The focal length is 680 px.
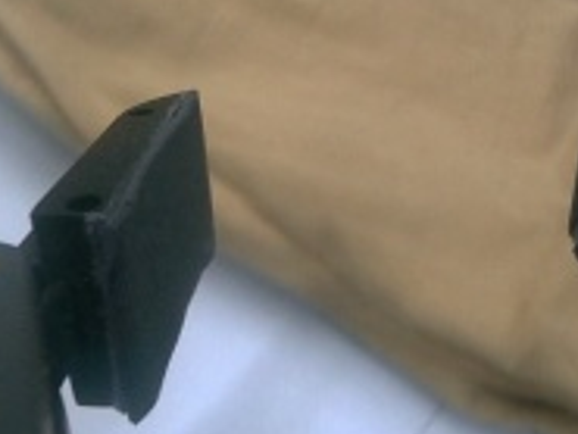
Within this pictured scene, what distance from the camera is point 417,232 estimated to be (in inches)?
7.20

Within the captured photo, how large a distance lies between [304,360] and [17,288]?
4.32 inches

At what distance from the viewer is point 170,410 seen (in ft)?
0.543

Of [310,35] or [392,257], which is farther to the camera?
[310,35]

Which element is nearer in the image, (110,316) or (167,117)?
(110,316)

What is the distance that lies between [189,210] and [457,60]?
0.140 meters

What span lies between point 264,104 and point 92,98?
47mm

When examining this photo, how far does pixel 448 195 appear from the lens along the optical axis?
190 mm

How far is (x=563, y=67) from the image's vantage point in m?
0.220

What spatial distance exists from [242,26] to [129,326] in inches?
5.68

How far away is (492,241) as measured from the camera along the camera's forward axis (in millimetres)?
185

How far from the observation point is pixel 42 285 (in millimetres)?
82

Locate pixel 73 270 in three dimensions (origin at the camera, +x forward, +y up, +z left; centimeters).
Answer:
(8.1, -0.6, 2.5)

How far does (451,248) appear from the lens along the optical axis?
0.598ft

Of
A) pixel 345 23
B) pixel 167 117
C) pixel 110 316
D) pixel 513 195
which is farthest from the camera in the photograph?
pixel 345 23

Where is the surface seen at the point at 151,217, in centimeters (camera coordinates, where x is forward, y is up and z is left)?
(9.1, 0.0, 1.8)

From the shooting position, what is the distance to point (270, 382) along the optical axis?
172 mm
